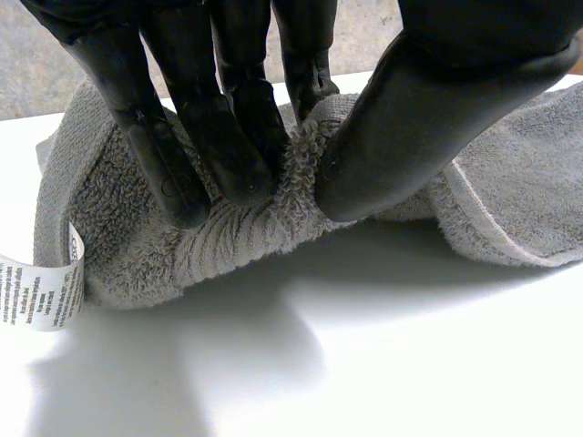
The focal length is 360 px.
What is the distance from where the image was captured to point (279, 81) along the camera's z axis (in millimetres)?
755

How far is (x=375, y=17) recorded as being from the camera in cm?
80.5

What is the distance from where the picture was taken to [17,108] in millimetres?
557

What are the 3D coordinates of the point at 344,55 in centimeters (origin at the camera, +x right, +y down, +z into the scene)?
(11.9, -37.8, 80.7)

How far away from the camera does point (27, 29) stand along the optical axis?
20.64 inches

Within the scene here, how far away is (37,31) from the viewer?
20.91 inches

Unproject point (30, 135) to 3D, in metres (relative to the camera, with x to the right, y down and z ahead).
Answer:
(-0.358, -0.118, 0.484)

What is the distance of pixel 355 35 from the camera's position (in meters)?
0.80

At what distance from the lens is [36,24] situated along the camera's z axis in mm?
528

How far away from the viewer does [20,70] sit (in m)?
0.54

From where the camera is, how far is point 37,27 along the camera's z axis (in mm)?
530
